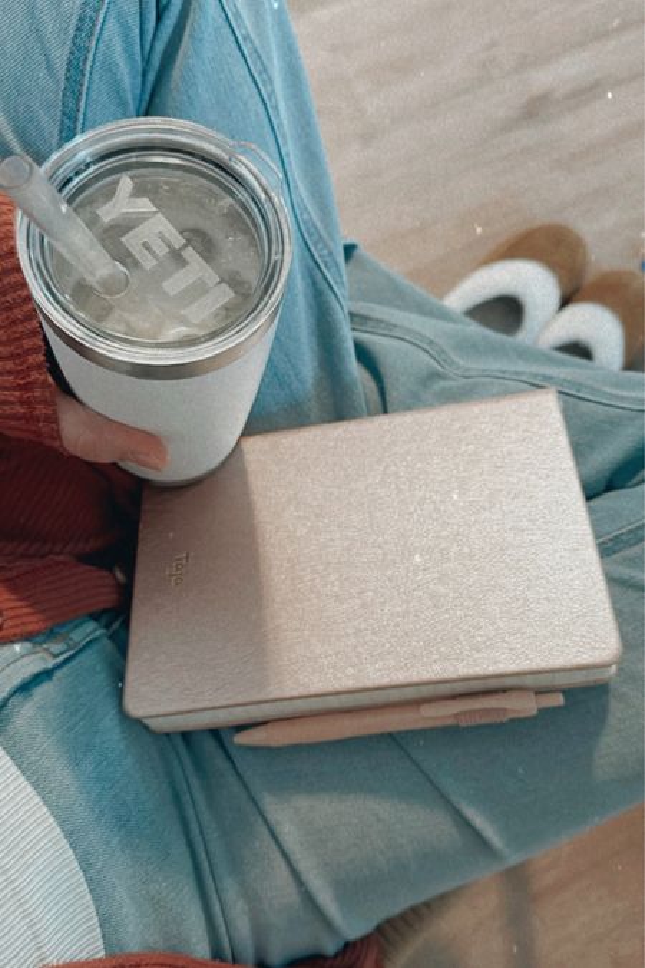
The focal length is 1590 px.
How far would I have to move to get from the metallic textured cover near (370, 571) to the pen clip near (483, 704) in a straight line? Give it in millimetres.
About 78 mm
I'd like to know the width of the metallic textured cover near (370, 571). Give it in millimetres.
About 126 mm
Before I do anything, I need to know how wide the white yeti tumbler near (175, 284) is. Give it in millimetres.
About 96 mm
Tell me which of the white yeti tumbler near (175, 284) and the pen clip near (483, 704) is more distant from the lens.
The pen clip
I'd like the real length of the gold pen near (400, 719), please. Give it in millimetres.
About 150 mm
